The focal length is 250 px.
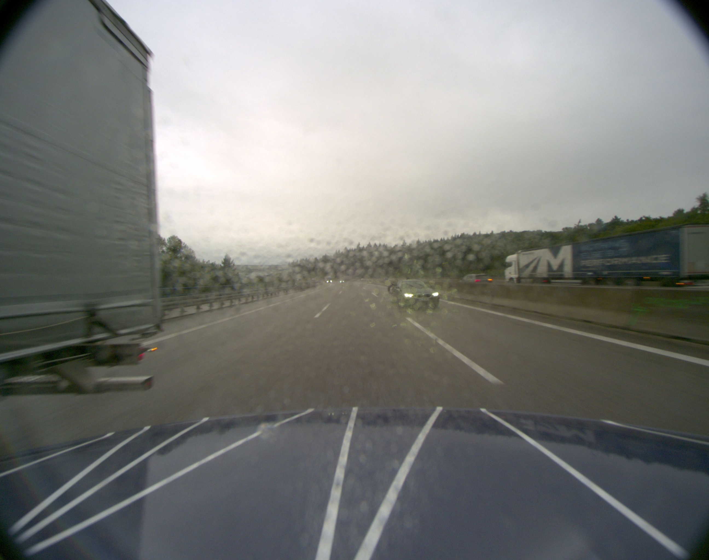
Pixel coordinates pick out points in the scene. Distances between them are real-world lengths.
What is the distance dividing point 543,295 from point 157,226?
35.5 ft

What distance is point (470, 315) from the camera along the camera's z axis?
10541mm

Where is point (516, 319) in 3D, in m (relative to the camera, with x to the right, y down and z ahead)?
(5.87, 1.34, 9.09)

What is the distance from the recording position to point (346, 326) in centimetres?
893

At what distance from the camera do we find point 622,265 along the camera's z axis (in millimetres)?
17035

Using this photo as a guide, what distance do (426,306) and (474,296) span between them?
2762 millimetres

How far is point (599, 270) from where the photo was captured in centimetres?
1860

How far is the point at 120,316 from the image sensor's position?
2230 millimetres

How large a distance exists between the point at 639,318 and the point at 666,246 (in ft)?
48.8

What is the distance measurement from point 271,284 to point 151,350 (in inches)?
1108

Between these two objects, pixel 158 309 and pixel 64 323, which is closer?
pixel 64 323

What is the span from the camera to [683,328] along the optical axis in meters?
4.99

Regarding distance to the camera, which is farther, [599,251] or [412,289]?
[599,251]

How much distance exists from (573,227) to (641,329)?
55528 millimetres

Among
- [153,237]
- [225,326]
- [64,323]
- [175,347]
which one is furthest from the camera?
[225,326]

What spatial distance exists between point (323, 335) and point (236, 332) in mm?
3294

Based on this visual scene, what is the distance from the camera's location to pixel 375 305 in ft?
51.5

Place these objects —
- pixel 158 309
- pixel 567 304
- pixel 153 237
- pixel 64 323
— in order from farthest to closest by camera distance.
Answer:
pixel 567 304
pixel 153 237
pixel 158 309
pixel 64 323

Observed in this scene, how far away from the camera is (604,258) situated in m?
18.2

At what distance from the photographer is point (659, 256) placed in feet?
48.8

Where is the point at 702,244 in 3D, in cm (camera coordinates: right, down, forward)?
(1823, -202, 1311)

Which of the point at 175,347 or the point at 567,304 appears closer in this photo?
the point at 175,347

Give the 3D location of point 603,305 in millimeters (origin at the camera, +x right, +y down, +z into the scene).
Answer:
(6637, 621, 6677)
